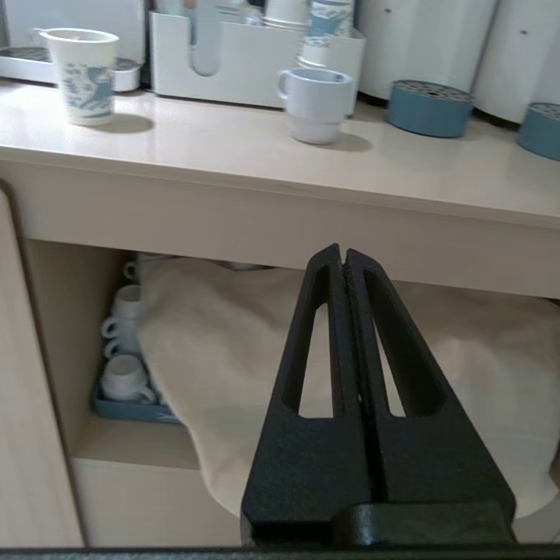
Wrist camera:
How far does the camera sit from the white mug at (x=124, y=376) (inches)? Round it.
32 inches

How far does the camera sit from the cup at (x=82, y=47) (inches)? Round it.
20 inches

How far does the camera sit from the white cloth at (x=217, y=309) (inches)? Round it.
32 inches

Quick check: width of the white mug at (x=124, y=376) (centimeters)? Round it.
8 centimeters

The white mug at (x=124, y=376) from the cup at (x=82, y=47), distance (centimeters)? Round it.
50 centimeters

